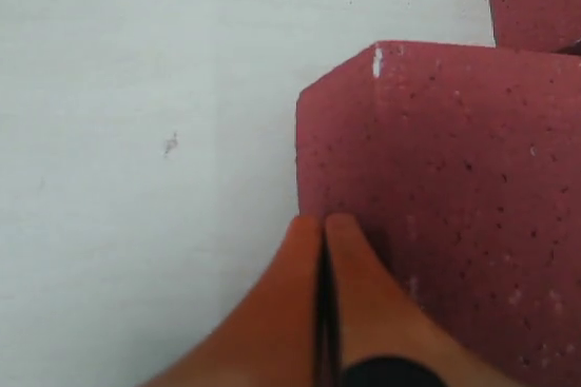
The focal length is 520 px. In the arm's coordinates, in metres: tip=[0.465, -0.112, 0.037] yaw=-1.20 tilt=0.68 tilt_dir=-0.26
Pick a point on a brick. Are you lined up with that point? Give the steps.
Brick: pixel (494, 170)
Going straight down, the gripper lands at: (255, 243)
Error right in the image ~ 0.039 m
Error up in the image ~ 0.020 m
Image right, in the arm's axes = (cos(yaw), sin(yaw)) = (cos(-1.20), sin(-1.20)) = (0.362, -0.932)
Image up, in the arm's axes = (-sin(yaw), cos(yaw)) = (0.932, 0.362)
Move = error right * image right + error up * image up = 0.039 * (0.362, -0.932) + 0.020 * (0.932, 0.362) = (0.033, -0.029) m
New position = tip + move = (0.465, -0.112) + (0.033, -0.029) = (0.498, -0.141) m
Length of the move = sqrt(0.033**2 + (-0.029)**2) = 0.044 m
Lined up (within 0.02 m)? 0.044 >= 0.02, so no
